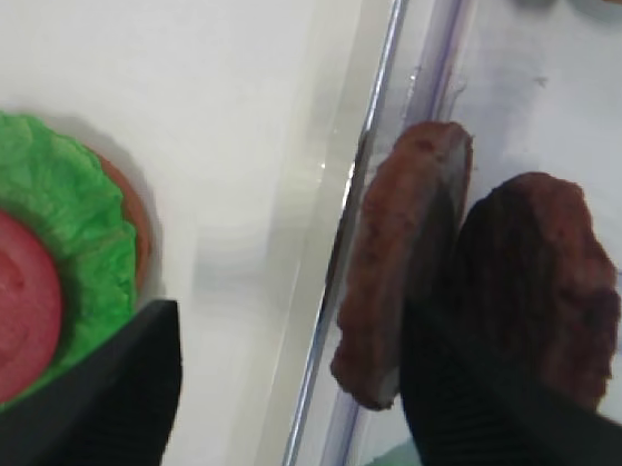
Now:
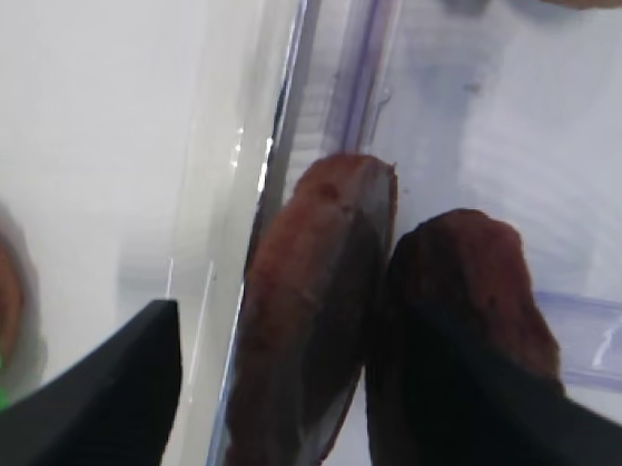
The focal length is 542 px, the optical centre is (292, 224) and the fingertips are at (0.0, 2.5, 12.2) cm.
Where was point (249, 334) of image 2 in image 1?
[363, 251]
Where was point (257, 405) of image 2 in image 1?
[366, 308]
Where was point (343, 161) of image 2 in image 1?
[433, 126]
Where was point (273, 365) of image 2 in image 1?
[381, 275]
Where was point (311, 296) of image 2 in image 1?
[414, 221]
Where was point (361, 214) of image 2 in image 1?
[448, 169]
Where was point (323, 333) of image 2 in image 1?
[418, 257]
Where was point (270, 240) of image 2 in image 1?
[378, 181]
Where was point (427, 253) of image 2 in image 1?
[500, 209]
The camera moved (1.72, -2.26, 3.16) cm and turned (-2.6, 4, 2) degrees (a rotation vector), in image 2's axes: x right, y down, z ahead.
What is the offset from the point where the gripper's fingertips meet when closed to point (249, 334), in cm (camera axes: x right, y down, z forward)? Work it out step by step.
In image 1: (363, 251)
Lens distortion: small
Corrected for the turn = (363, 251) rotated by (2.6, -4, -2) degrees = (325, 224)
Shift in y = 224 - 334 = -110 px
Pixels from centre = 224 - 224 = 0 px
Depth = (focal length * move down - pixels from centre * move ahead) / shift = (542 * (-2.26) - 0 * 3.16) / (-110) = (-1224.92 - 0) / (-110) = -1224.92 / (-110) = 11.1 cm
Right of the camera = (x - centre x) * depth / focal length = (249 - 292) * 11.1 / 542 = -0.9 cm
Down from the camera = (y - centre y) * depth / focal length = (334 - 224) * 11.1 / 542 = 2.3 cm
From the fingertips = (right, down, depth) - fingertips = (-0.9, 2.3, 11.1) - (0.0, 2.5, 12.2) = (-0.9, -0.2, -1.1) cm
Would closing now pinch that exact spot? yes
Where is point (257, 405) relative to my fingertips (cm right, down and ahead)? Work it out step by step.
In image 1: (366, 308)
Lens distortion: small
Corrected for the turn = (366, 308) rotated by (2.6, -4, -2) degrees = (330, 281)
Shift in y = 281 - 405 = -124 px
Pixels from centre = 281 - 224 = 57 px
Depth = (focal length * move down - pixels from centre * move ahead) / shift = (542 * (-2.26) - 57 * 3.16) / (-124) = (-1224.92 - 180.12) / (-124) = -1405.04 / (-124) = 11.3 cm
Right of the camera = (x - centre x) * depth / focal length = (257 - 292) * 11.3 / 542 = -0.7 cm
Down from the camera = (y - centre y) * depth / focal length = (405 - 224) * 11.3 / 542 = 3.8 cm
From the fingertips = (right, down, depth) - fingertips = (-0.7, 3.8, 11.3) - (0.0, 2.5, 12.2) = (-0.7, 1.3, -0.9) cm
Would closing now pinch that exact spot? yes
